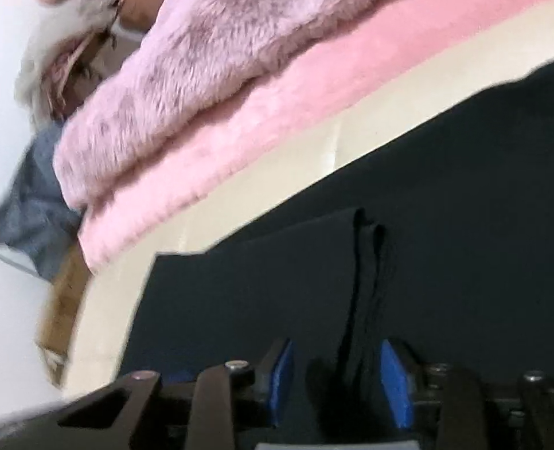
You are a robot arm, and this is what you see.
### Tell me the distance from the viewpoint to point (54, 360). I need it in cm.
about 122.4 cm

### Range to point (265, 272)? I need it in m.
about 0.209 m

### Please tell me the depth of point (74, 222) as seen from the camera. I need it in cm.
about 131.1 cm

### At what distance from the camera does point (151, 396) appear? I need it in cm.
about 8.1 cm

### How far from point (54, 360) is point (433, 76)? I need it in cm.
about 139.7 cm

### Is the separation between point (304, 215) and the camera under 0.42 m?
yes

